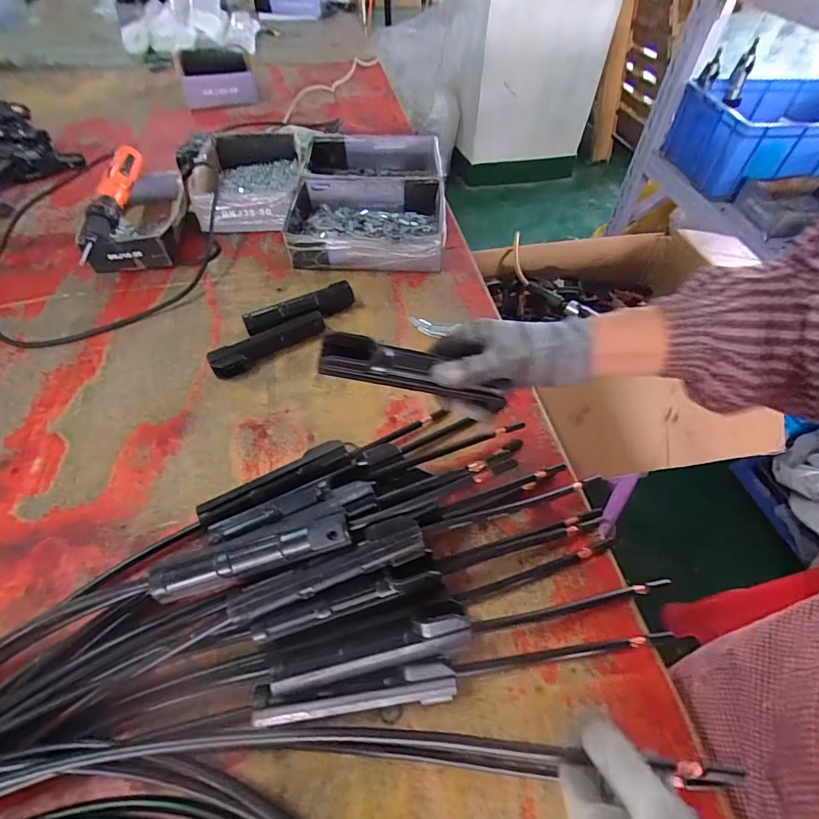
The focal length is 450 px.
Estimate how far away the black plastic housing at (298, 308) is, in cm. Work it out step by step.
Endpoints: (246, 329), (353, 292)
Actual span ≈ 16.0 cm
Apparent span = √((353 − 246)² + (329 − 292)²) = 113 px
Distance = focal length × actual span ÷ apparent span = 450 × 16.0 ÷ 113 = 63.7 cm
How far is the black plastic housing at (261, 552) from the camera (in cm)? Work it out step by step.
Endpoints: (147, 590), (348, 531)
Actual span ≈ 16.6 cm
Apparent span = √((348 − 147)² + (590 − 531)²) = 209 px
Distance = focal length × actual span ÷ apparent span = 450 × 16.6 ÷ 209 = 35.7 cm
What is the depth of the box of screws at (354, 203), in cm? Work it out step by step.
Endpoints: (286, 216), (446, 215)
Actual span ≈ 28.6 cm
Apparent span = √((446 − 286)² + (216 − 215)²) = 160 px
Distance = focal length × actual span ÷ apparent span = 450 × 28.6 ÷ 160 = 80.4 cm
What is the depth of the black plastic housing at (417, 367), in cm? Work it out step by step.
Endpoints: (320, 349), (504, 392)
Actual span ≈ 15.1 cm
Apparent span = √((504 − 320)² + (392 − 349)²) = 189 px
Distance = focal length × actual span ÷ apparent span = 450 × 15.1 ÷ 189 = 36.0 cm
